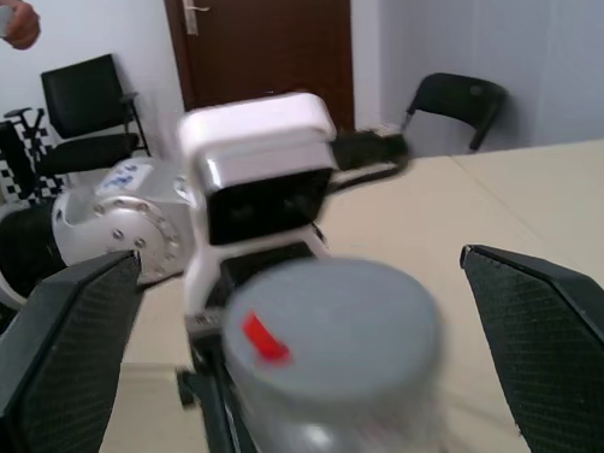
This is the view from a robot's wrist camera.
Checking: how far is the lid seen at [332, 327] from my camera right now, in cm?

around 9.3 centimetres

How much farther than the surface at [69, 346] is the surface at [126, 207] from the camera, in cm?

around 15.2 centimetres

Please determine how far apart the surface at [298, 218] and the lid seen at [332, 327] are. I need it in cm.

around 7.2 centimetres

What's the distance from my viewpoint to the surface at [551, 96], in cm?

around 97.7 centimetres

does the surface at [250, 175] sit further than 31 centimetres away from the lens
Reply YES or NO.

NO

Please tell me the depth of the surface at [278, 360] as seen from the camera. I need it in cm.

around 8.7 centimetres

